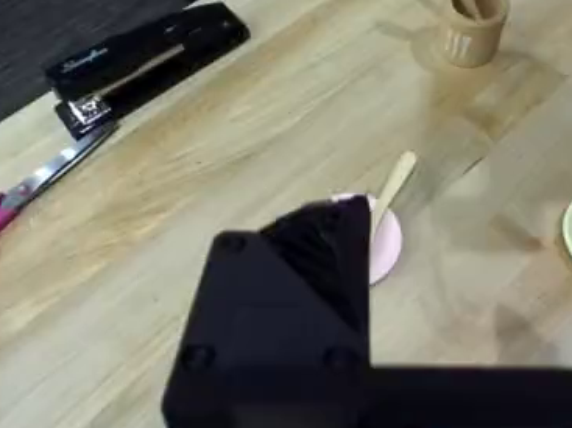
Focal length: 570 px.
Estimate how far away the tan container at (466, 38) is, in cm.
51.3
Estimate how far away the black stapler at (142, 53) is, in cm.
49.5
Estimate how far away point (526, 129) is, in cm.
50.9
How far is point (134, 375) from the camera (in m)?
0.411
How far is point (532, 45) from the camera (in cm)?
55.2
